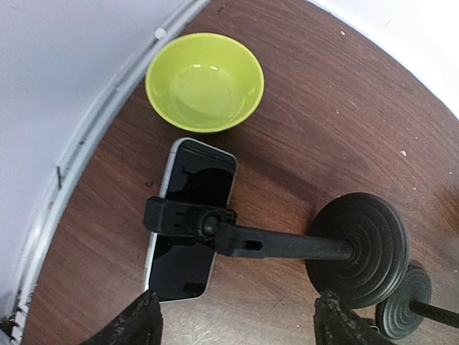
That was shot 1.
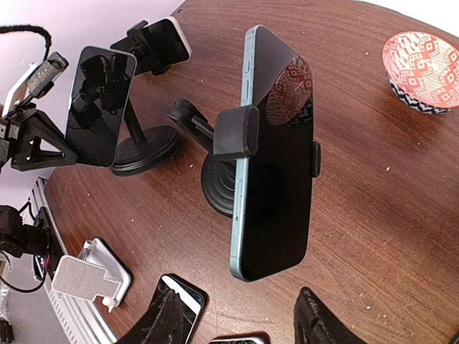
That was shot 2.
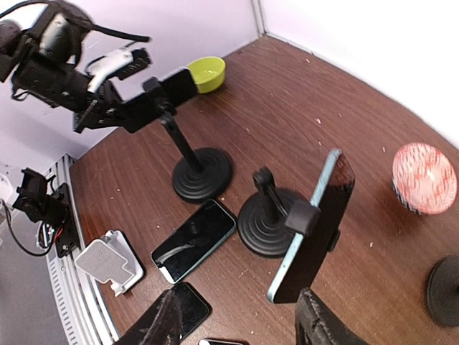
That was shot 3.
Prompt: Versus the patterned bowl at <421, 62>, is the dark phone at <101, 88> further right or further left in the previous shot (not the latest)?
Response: left

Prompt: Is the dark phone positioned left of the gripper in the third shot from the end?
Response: yes

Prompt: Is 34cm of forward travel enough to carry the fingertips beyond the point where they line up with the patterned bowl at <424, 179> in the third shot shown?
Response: yes

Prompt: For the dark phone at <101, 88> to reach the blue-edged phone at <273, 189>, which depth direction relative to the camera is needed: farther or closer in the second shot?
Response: closer

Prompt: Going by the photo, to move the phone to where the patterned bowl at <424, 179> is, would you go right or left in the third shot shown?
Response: right

